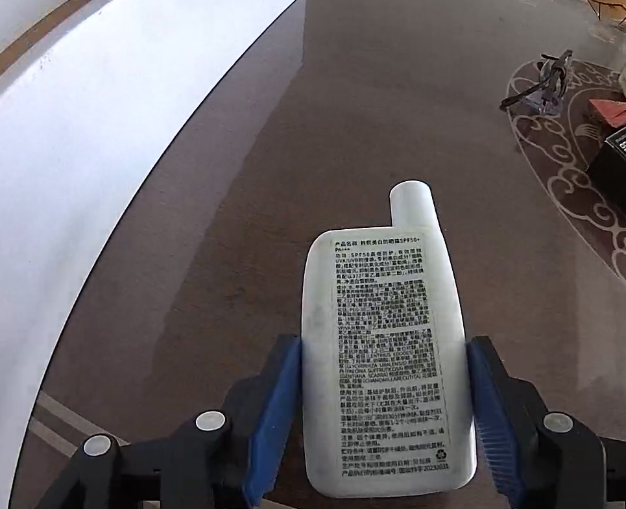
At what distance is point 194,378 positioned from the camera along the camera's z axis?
16.6 cm

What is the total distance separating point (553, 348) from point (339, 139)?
0.576 ft

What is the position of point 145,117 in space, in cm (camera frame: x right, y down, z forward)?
(-9.3, -7.2, 19.5)

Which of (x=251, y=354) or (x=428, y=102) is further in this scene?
(x=428, y=102)

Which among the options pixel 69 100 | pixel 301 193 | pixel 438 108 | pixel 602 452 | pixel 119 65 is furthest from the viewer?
pixel 438 108

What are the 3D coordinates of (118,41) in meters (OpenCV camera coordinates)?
(-0.090, -0.091, 0.144)

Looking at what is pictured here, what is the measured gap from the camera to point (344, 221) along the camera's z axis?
211 mm

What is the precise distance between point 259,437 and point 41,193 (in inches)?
5.04

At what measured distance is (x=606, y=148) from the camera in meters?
0.211

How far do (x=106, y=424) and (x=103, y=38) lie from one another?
164 mm

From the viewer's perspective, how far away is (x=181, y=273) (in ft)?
0.637

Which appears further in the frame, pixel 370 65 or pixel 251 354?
pixel 370 65

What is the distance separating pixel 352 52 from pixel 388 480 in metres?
0.306

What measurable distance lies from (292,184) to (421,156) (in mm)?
83

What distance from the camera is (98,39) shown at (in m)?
0.131

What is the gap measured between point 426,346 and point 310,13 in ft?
1.130

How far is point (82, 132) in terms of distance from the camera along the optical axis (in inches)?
5.79

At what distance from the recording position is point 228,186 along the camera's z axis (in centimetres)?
22.3

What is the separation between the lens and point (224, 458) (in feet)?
0.252

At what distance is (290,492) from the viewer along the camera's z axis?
14.0 cm

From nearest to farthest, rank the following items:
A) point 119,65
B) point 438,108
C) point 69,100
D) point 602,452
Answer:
1. point 602,452
2. point 69,100
3. point 119,65
4. point 438,108

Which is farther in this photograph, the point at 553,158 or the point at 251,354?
the point at 553,158

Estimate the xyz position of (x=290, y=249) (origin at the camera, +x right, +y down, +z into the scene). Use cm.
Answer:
(-1.1, -0.2, 20.1)
